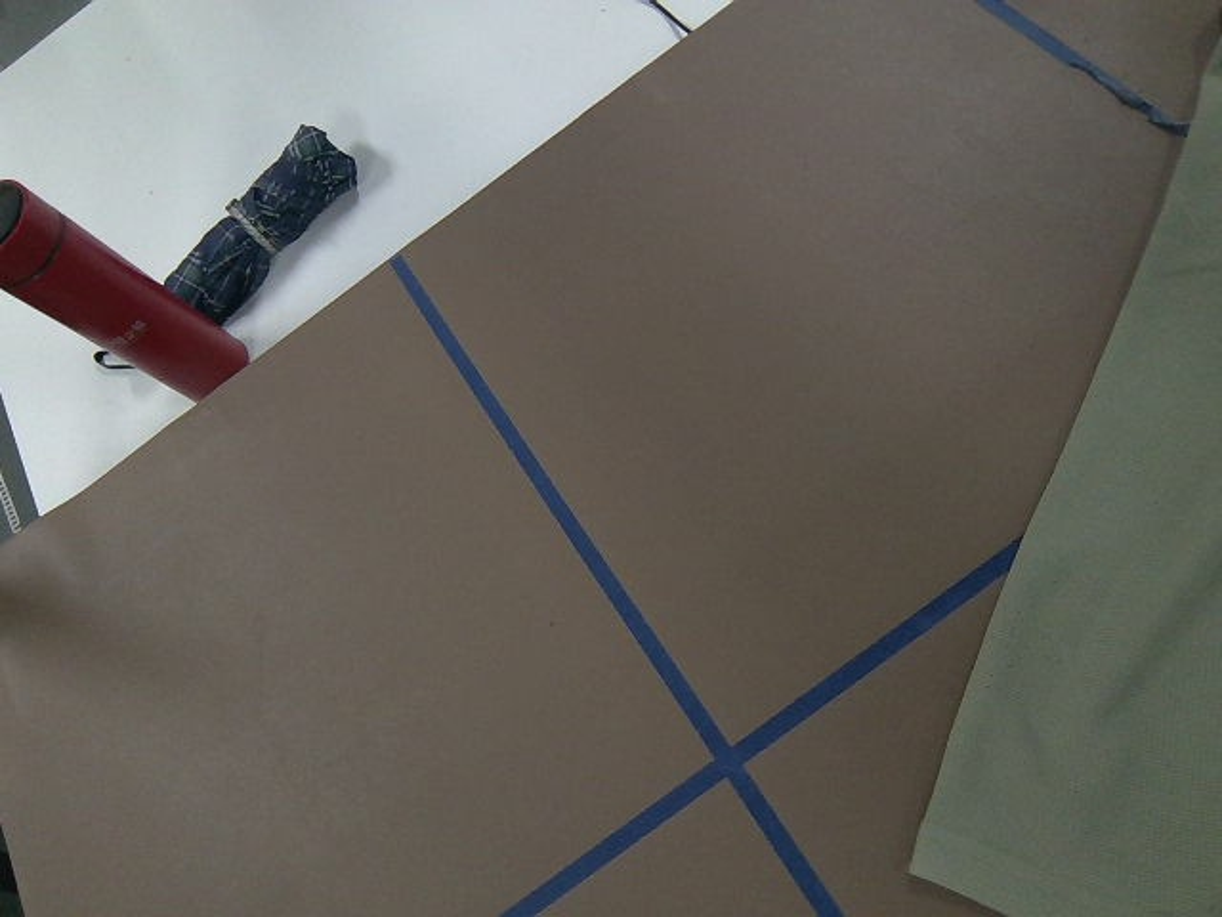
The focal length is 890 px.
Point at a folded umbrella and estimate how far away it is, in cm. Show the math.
Position in the image: (258, 218)
Edge pixels: (235, 200), (286, 246)
Apparent span = sqrt((286 - 235)**2 + (246 - 200)**2) = 69 px
Physical span ~ 6.0 cm
Distance = focal length * physical span / apparent span = 890 * 6.0 / 69 = 77.4 cm
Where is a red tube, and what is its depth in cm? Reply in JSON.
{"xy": [104, 289], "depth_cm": 64.6}
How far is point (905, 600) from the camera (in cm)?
44.6
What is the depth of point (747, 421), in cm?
50.3
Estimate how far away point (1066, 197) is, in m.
0.496
